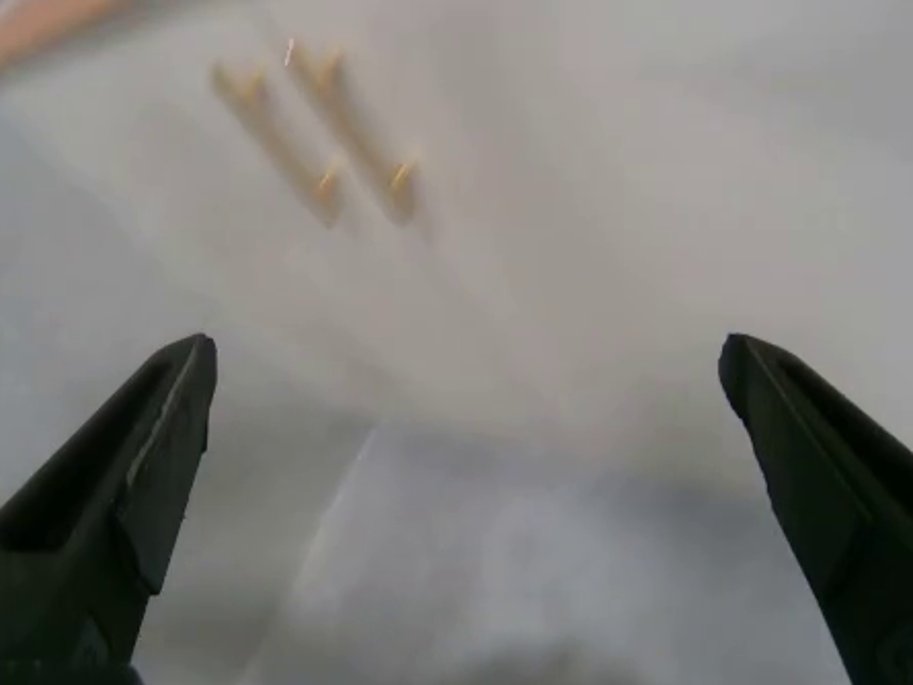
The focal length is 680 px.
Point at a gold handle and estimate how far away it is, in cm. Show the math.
Position in the image: (247, 95)
Endpoints: (239, 82), (339, 207)
Span in the image = √((339 − 239)² + (207 − 82)²) = 160 px
Actual span ≈ 12.1 cm
Depth = focal length × actual span / span in the image = 680 × 12.1 / 160 = 51.4 cm
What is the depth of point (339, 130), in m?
0.491
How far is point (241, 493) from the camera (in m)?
1.023
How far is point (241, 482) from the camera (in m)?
1.021
